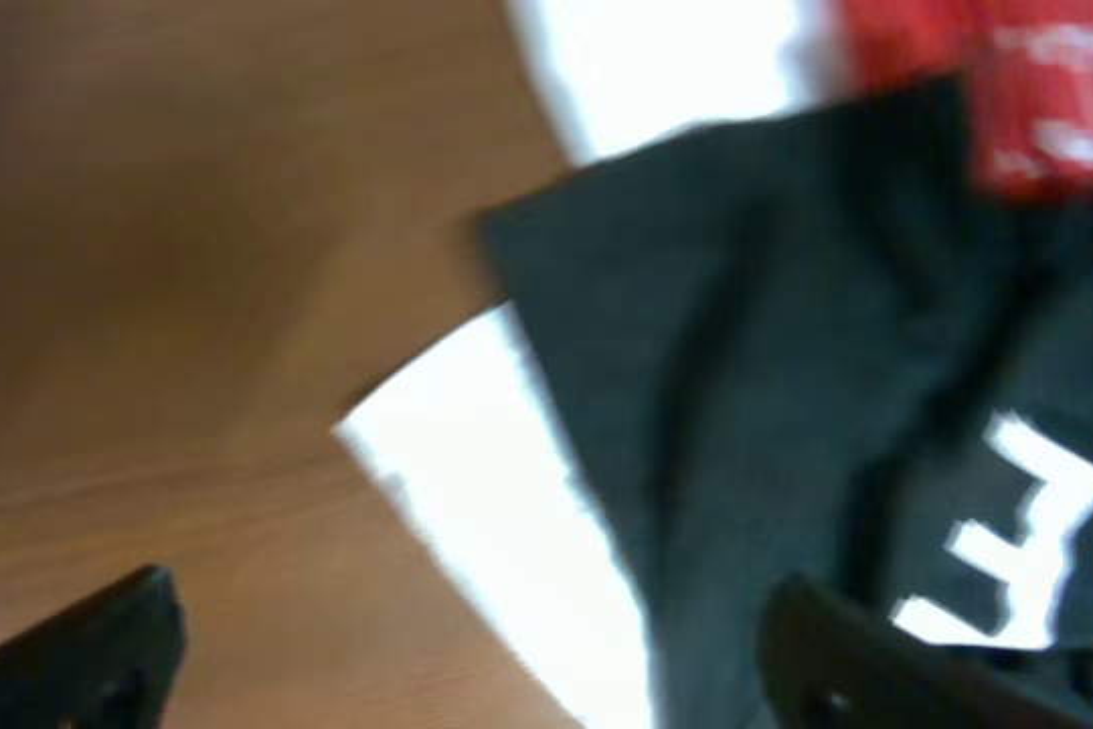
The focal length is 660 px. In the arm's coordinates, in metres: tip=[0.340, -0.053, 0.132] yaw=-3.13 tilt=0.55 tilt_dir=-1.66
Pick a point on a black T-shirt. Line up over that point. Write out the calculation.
Black T-shirt: pixel (824, 331)
Where the gripper would land: (447, 506)
Offset right in the picture: about 0.141 m
Offset up in the picture: about 0.064 m
Picture right, in the arm's axes = (cos(yaw), sin(yaw)) = (cos(-3.13), sin(-3.13)) = (-1.000, -0.012)
Picture up, in the arm's axes = (-sin(yaw), cos(yaw)) = (0.012, -1.000)
Move = offset right * picture right + offset up * picture up = 0.141 * (-1.000, -0.012) + 0.064 * (0.012, -1.000) = (-0.140, -0.066) m
Goal = tip + move = (0.340, -0.053) + (-0.140, -0.066) = (0.200, -0.119) m
Length of the move = sqrt((-0.140)^2 + (-0.066)^2) = 0.155 m
Lined up already (within 0.02 m)? 0.155 >= 0.02, so no
